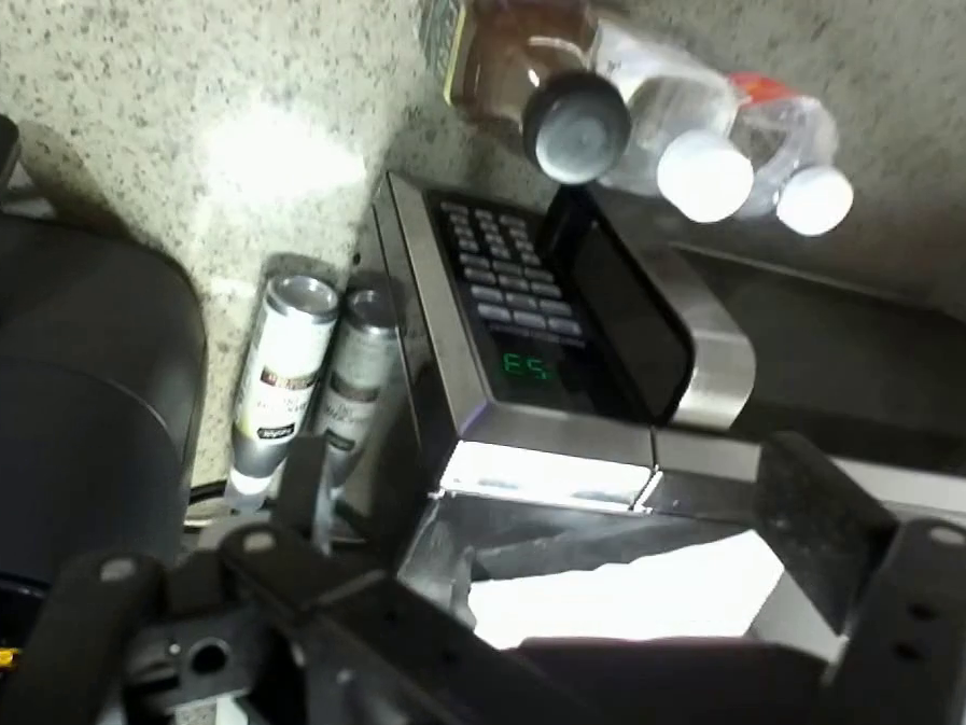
> will need to grip the can at 298,308, how wide is it
A. 18cm
B. 10cm
C. 5cm
D. 33cm
C.
> please estimate depth for the speckled backsplash at 218,116
A. 19cm
B. 31cm
C. 49cm
D. 79cm
C.
